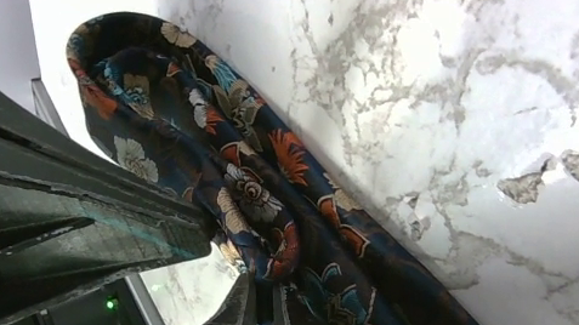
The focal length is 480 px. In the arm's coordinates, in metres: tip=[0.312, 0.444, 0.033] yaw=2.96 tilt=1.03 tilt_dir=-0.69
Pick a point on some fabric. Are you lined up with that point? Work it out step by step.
Fabric: at (232, 132)
Spot straight below the gripper: (319, 263)
Offset right in the image ≈ -0.035 m
Offset up in the image ≈ 0.039 m
Image right, in the arm's axes = (cos(yaw), sin(yaw)) = (cos(2.96), sin(2.96)) = (-0.984, 0.181)
Image up, in the arm's axes = (-sin(yaw), cos(yaw)) = (-0.181, -0.984)
Move = offset right × image right + offset up × image up = -0.035 × (-0.984, 0.181) + 0.039 × (-0.181, -0.984) = (0.027, -0.045) m
Goal = tip + move = (0.312, 0.444) + (0.027, -0.045) = (0.339, 0.399) m
Length of the move = √(0.027² + (-0.045)²) = 0.052 m
Lined up (within 0.02 m)? 0.052 ≥ 0.02, so no
